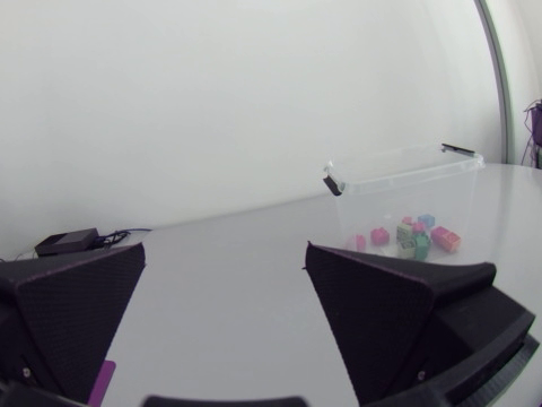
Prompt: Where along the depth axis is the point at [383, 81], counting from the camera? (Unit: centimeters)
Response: About 78.2 centimeters.

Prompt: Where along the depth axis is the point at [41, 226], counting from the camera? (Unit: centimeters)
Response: About 72.6 centimeters.

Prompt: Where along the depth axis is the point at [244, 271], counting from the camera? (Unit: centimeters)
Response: About 50.4 centimeters.

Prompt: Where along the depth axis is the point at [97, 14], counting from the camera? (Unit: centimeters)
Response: About 54.3 centimeters.

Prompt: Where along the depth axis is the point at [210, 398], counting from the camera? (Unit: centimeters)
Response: About 23.5 centimeters.

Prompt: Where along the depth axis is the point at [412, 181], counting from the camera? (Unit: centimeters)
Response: About 32.5 centimeters.

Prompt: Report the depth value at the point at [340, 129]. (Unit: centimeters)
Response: About 80.6 centimeters.

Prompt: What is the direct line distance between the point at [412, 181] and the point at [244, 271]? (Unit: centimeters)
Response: About 35.2 centimeters.

